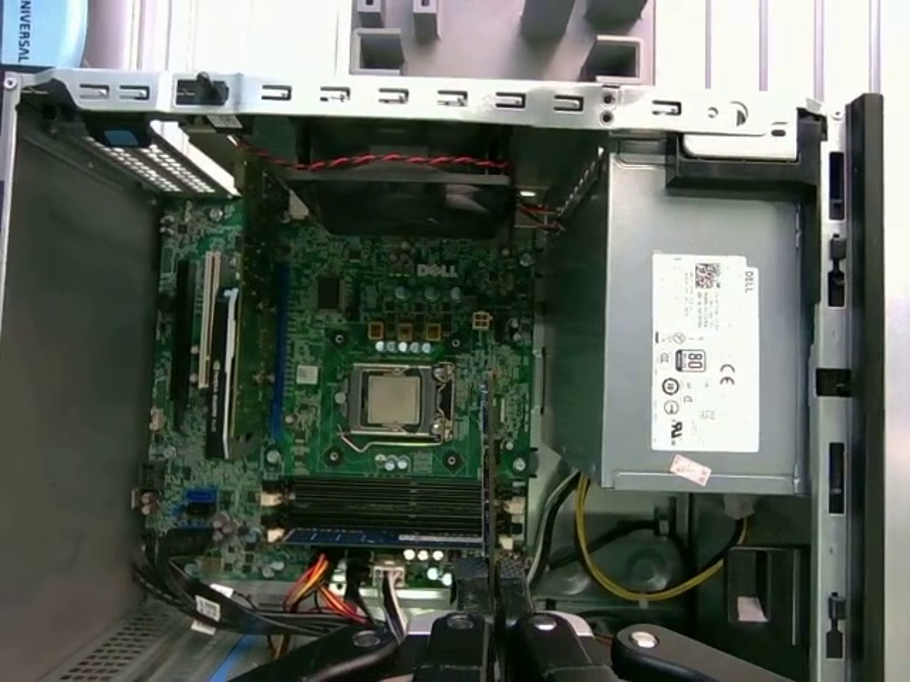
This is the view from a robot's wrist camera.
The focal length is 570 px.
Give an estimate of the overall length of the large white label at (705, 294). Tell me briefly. 0.077 m.
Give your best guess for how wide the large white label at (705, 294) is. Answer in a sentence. I'd say 0.042 m.
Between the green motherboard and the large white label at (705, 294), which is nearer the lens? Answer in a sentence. That's the large white label.
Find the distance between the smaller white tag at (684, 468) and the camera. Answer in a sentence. It's about 0.219 m away.
